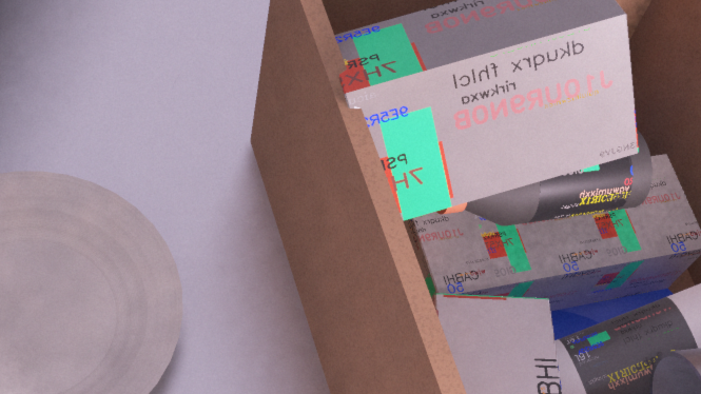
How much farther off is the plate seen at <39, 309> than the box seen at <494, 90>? 13.7 cm
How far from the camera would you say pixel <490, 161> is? 71.3 cm
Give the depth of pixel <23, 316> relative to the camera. 81.8 cm
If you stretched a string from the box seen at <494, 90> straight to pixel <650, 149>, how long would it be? 28.8 cm
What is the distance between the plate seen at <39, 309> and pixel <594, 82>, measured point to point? 39.1 cm
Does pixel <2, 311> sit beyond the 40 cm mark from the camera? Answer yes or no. yes
